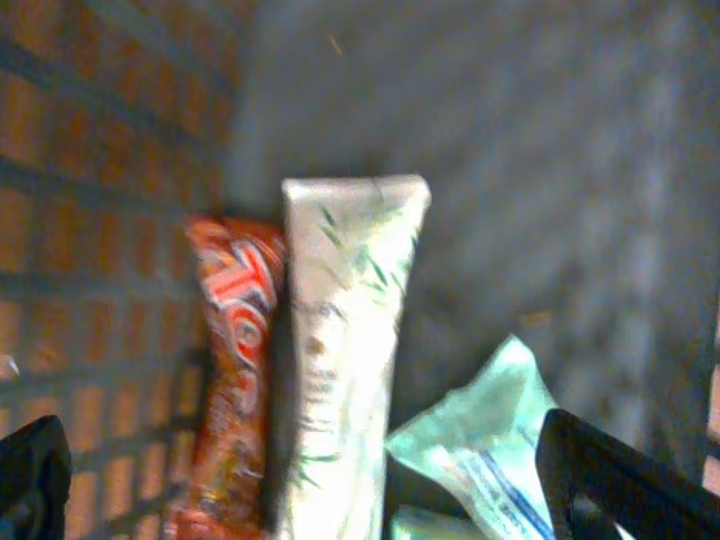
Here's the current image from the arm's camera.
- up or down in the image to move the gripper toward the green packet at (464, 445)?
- Down
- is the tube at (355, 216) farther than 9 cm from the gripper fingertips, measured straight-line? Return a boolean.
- True
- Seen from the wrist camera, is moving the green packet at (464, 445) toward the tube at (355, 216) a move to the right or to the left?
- Left
